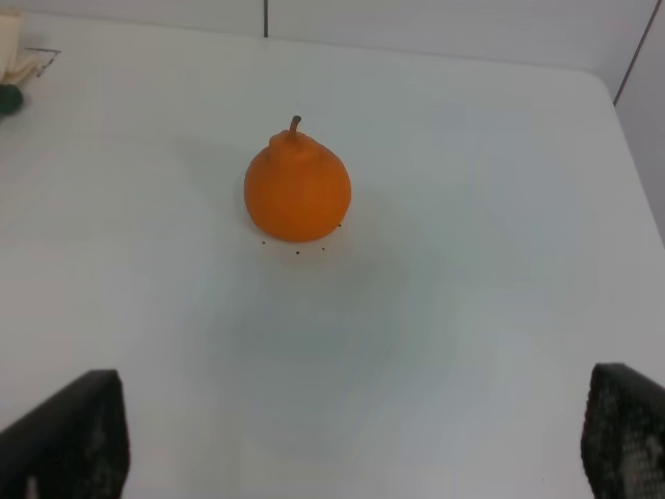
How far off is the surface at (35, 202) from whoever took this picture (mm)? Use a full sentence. Relative to the camera, the surface at (35, 202) sits at a depth of 515 millimeters.
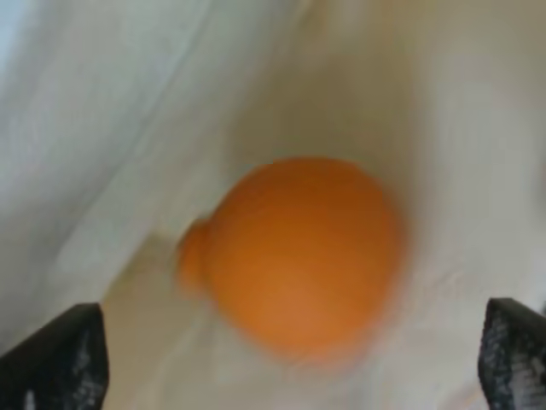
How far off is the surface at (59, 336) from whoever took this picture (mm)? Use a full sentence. Relative to the camera, the surface at (59, 336) sits at a depth of 98 millimeters.
